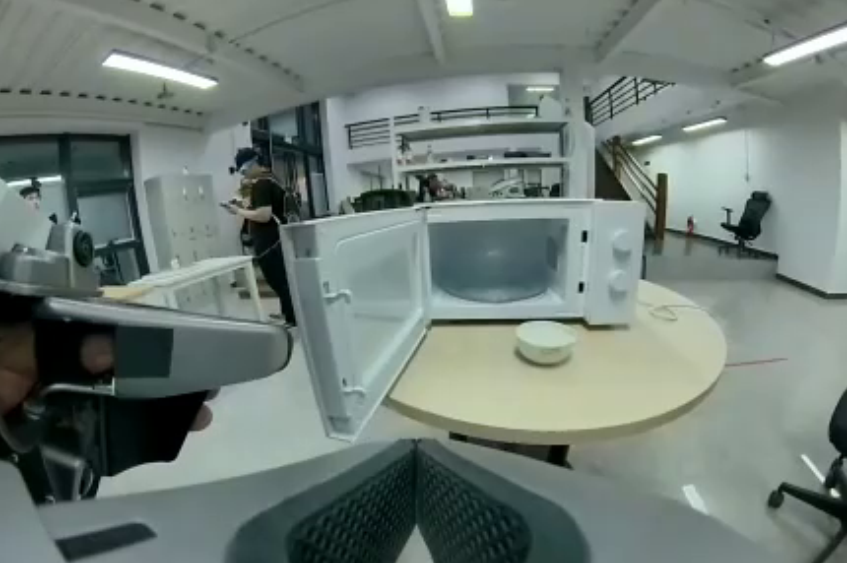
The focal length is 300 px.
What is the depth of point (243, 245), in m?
4.253
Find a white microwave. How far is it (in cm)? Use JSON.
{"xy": [371, 278], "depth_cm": 38.4}
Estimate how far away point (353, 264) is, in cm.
32.7
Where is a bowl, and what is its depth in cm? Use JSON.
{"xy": [546, 343], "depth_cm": 43.9}
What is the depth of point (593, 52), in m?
2.653
